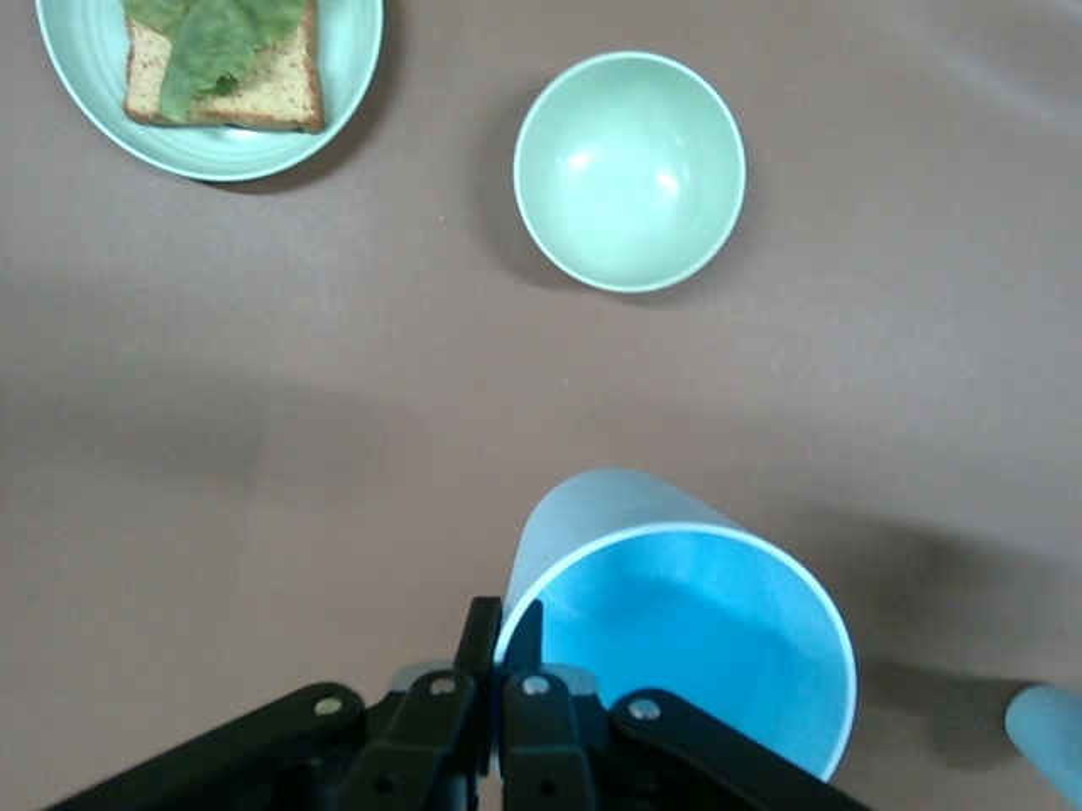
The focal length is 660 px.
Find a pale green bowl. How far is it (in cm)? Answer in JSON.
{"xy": [629, 168], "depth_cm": 42.0}
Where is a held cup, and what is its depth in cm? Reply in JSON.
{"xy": [709, 625], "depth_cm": 19.5}
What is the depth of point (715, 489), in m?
0.465
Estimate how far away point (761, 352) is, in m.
0.453
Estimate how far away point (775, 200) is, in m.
0.439
